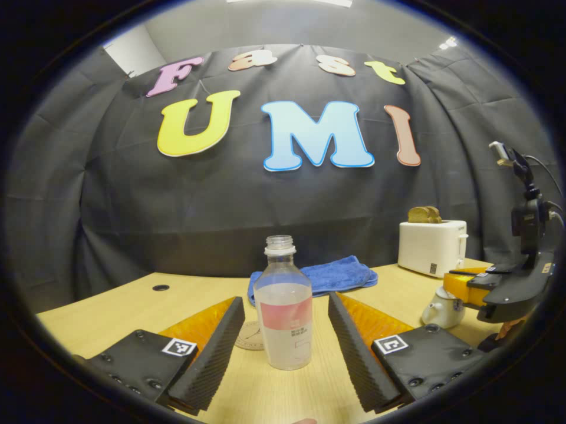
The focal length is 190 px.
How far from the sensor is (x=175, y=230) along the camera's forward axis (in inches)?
22.45

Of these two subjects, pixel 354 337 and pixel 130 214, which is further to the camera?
pixel 130 214

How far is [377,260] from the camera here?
1.916ft

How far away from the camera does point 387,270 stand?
51.9 centimetres

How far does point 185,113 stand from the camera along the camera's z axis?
594mm

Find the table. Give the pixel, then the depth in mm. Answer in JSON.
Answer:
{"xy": [140, 305], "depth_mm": 316}

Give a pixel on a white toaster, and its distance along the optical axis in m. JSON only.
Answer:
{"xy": [431, 247], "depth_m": 0.380}

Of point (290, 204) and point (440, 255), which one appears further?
point (290, 204)

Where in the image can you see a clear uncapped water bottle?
[285, 318]

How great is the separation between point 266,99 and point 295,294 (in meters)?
0.733

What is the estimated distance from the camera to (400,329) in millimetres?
70

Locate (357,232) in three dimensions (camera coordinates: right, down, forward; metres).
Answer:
(0.246, 0.078, 0.583)

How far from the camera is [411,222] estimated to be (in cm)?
50.2

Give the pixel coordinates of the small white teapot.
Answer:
[440, 311]

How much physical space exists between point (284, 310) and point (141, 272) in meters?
0.724

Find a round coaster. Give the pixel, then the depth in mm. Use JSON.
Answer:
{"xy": [250, 338], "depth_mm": 240}

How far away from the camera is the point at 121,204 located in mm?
559

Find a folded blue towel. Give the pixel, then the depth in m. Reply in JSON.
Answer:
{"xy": [336, 274], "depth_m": 0.481}

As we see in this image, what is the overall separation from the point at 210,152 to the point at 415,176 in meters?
0.777

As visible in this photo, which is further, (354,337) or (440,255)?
(440,255)

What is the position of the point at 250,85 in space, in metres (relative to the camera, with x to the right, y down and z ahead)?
(-0.132, -0.600, 0.609)

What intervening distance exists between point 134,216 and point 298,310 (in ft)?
2.359

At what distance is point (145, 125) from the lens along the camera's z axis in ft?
1.925
